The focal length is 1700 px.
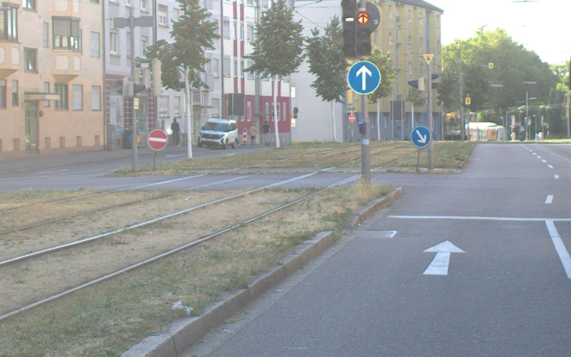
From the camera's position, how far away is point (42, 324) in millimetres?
12040

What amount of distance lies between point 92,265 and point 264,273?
3.06 m

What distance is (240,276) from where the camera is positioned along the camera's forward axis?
14865 mm

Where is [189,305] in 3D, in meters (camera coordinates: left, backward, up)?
(0.67, -12.00, -0.89)

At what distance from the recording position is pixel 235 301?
12.9 m

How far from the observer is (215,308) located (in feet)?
39.4

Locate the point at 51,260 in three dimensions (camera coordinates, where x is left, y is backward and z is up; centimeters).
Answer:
(250, -1819, -87)

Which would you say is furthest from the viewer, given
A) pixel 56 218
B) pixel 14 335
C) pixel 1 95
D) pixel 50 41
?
pixel 50 41

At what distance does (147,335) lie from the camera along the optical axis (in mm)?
10830

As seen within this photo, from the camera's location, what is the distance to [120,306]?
493 inches

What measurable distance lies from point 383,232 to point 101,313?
11720mm

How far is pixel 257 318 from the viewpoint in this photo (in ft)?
42.4

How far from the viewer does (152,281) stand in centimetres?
1519

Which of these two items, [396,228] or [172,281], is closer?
[172,281]

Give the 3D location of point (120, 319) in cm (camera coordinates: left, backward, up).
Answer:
(114, -1180, -97)

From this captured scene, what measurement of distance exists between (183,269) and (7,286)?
174 centimetres

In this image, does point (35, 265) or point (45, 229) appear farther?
point (45, 229)

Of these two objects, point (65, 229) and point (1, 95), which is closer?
point (65, 229)

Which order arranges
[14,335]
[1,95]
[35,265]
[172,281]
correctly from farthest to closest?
[1,95] → [35,265] → [172,281] → [14,335]

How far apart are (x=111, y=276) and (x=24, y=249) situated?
386cm

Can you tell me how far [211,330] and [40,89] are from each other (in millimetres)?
65178

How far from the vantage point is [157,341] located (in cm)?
1064

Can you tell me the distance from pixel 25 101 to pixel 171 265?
57.5m
